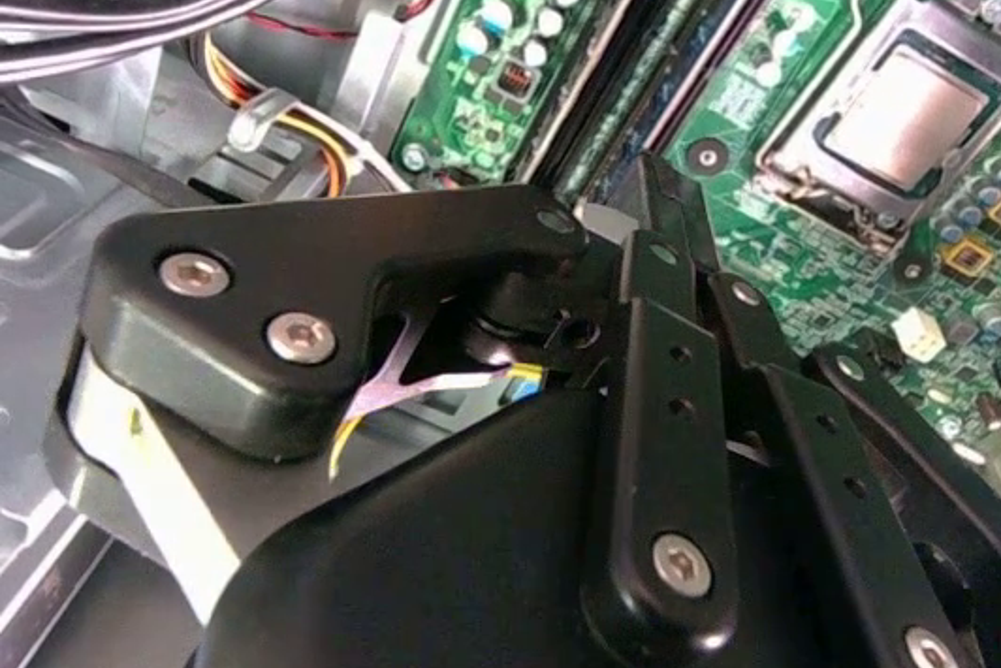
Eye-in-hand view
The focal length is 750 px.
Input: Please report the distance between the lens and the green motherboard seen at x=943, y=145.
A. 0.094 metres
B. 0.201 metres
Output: B.
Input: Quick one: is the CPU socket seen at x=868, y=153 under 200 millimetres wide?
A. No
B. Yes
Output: B.
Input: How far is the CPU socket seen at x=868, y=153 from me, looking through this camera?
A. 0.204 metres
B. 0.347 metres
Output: A.
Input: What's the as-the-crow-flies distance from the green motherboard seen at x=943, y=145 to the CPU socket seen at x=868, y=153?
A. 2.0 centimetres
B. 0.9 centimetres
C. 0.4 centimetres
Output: A.
